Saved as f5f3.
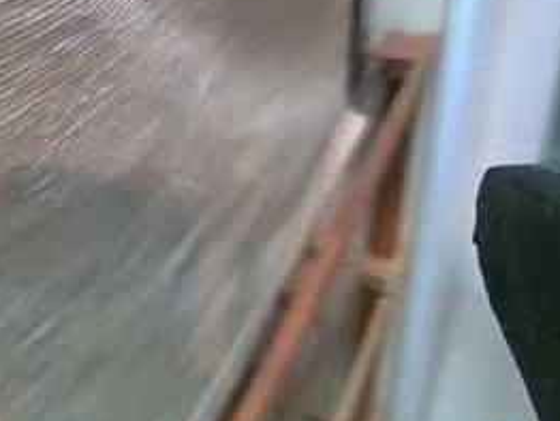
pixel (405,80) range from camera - 604 millimeters.
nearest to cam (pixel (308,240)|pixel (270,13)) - Pixel (270,13).
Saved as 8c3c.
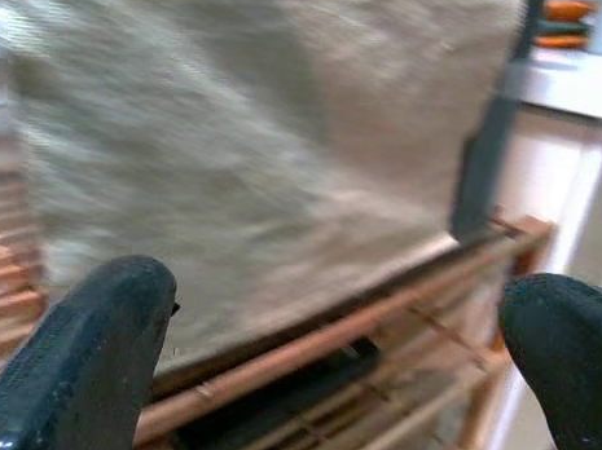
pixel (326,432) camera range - 577 millimeters.
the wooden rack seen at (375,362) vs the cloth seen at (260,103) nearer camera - The cloth.
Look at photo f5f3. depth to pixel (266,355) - 363 millimeters.
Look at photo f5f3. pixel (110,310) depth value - 214 millimeters.
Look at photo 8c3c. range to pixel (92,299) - 76 millimeters.
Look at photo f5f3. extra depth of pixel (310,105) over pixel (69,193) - 182 millimeters.
